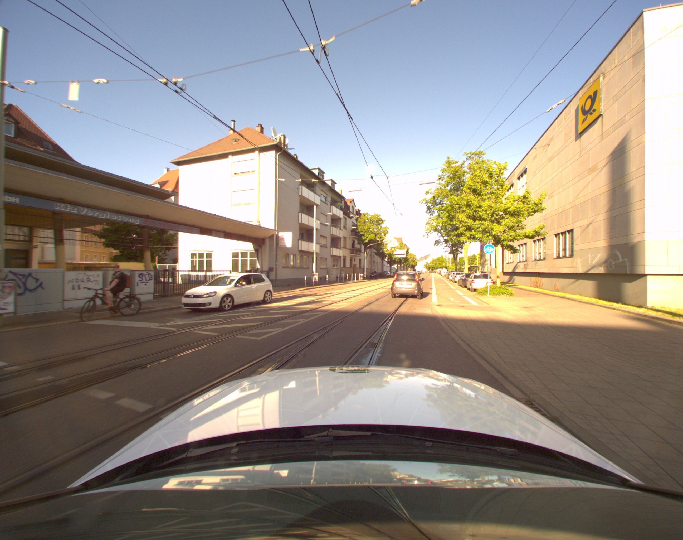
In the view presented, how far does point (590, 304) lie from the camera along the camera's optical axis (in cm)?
1130

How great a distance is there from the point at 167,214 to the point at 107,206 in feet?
8.38

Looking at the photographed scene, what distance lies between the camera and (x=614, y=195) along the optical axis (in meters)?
11.8

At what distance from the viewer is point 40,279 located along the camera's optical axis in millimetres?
8883

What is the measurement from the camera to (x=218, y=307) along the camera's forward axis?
953cm

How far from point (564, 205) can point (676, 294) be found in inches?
324

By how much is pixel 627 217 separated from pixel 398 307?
10.6 m

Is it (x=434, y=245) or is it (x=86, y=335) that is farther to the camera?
(x=434, y=245)

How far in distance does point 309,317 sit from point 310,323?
754 millimetres

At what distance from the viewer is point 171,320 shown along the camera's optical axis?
770 centimetres

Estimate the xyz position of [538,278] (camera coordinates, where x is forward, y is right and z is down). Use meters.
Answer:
(20.63, 15.54, 0.80)

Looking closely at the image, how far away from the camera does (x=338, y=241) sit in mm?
38875

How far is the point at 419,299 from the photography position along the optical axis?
1361cm

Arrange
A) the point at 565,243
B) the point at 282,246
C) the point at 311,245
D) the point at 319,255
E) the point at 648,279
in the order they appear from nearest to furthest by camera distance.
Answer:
1. the point at 648,279
2. the point at 565,243
3. the point at 282,246
4. the point at 311,245
5. the point at 319,255

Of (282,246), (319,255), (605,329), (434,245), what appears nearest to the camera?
(605,329)

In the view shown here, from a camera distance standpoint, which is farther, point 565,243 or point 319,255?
point 319,255

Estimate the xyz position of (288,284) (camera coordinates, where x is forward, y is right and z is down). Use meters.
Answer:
(24.52, -5.58, 1.54)

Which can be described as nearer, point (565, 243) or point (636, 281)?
point (636, 281)

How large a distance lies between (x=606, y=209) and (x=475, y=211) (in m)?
6.14

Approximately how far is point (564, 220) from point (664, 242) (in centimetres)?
689

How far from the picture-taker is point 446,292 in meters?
19.3

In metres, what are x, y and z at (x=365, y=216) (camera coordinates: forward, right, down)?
(41.29, 3.11, -8.29)

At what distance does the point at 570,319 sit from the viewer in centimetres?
842
